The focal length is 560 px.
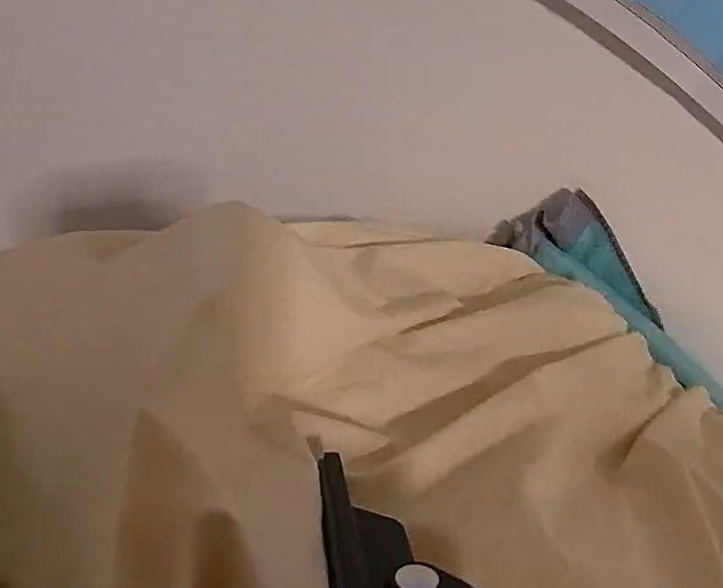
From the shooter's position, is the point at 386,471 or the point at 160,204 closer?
the point at 386,471

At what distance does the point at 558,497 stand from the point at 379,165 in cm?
17.2

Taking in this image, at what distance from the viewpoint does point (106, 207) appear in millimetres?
333

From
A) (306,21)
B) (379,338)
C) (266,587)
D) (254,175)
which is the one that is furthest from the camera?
(254,175)

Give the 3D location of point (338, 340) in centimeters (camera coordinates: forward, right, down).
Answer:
(15.4, -0.6, 1.3)

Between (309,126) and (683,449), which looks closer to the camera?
(683,449)

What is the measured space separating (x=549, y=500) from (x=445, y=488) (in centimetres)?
3.2

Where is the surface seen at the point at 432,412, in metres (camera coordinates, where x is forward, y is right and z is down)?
(0.145, 0.019, 0.031)

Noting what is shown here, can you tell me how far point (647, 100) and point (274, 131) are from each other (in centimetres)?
17.5

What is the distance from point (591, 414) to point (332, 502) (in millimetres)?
110

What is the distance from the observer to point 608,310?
0.214 meters

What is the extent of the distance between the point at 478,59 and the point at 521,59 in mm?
18

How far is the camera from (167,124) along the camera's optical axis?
0.935 feet

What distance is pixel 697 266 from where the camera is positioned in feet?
0.717

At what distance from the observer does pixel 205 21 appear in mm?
246

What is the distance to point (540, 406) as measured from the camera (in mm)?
159

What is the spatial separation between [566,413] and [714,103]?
14.2 centimetres

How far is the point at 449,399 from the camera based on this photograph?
0.152 meters

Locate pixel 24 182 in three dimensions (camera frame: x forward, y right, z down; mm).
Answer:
(353, -247, -89)

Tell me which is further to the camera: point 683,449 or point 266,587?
point 683,449

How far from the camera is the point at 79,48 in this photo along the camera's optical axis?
10.87 inches

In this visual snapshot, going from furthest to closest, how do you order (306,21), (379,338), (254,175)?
(254,175)
(306,21)
(379,338)

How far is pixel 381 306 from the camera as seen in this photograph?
0.179 meters
